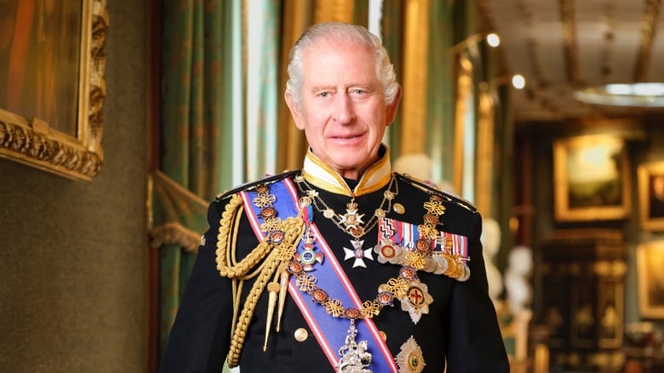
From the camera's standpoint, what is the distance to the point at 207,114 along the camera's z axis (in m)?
4.66

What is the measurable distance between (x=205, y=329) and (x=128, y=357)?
6.68 feet

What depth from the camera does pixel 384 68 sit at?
2.56 m

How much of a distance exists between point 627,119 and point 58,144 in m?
17.6

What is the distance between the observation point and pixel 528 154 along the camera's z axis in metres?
20.6

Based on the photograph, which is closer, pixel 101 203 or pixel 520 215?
pixel 101 203

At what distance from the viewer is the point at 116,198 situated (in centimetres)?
420

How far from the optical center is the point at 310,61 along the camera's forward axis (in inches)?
99.3

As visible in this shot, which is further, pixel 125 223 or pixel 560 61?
pixel 560 61

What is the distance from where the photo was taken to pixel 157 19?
15.1 ft

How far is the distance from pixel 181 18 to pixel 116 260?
117 centimetres

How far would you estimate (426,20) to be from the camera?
920cm

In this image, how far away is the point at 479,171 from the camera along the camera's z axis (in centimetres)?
1373

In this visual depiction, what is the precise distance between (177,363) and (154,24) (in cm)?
252

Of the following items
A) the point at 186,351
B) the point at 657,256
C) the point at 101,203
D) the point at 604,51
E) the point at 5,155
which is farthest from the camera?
the point at 657,256

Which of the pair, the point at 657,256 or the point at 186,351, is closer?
the point at 186,351

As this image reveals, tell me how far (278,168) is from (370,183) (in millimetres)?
2473

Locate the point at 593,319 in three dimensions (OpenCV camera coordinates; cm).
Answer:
(502, 256, 1912)

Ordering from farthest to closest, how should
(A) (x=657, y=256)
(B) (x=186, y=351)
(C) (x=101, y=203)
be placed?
(A) (x=657, y=256) > (C) (x=101, y=203) > (B) (x=186, y=351)

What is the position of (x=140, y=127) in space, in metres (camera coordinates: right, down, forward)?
(-0.85, -0.26, 4.45)

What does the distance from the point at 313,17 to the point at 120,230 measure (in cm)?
180

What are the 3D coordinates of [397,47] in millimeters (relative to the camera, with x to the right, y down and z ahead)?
(544, -1166, 8328)

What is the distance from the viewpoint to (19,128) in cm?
300
